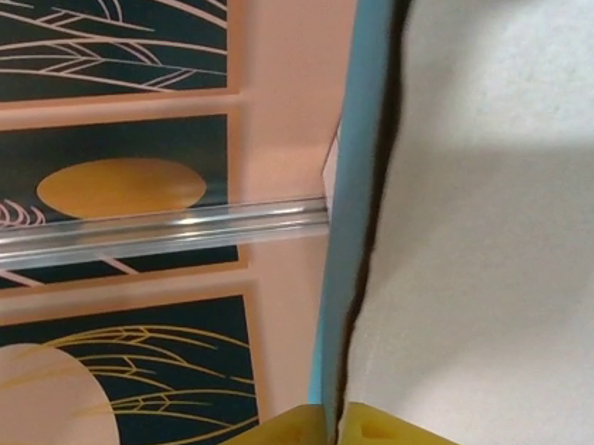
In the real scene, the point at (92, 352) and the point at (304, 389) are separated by 26 cm, point to point.
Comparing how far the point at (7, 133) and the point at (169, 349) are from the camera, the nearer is the point at (7, 133).
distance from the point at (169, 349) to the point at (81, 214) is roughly 19 cm
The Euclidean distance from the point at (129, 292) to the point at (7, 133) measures 27 cm.
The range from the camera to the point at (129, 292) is 71 cm.
